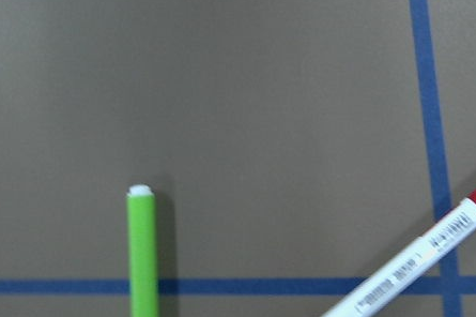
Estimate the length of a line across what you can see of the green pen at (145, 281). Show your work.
True size ≈ 1.6 cm
Edges: (129, 282), (156, 281)
Size in pixels = √((156 - 129)² + (282 - 281)²) = 27 px
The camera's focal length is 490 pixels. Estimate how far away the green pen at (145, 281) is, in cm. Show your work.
Depth = focal length · true size / size in pixels = 490 · 1.6 / 27 = 29.0 cm
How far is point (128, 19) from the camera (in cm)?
33.3
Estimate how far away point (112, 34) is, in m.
0.334
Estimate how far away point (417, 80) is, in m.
0.289
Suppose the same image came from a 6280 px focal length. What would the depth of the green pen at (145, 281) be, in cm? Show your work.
Depth = focal length · true size / size in pixels = 6280 · 1.6 / 27 = 372.1 cm
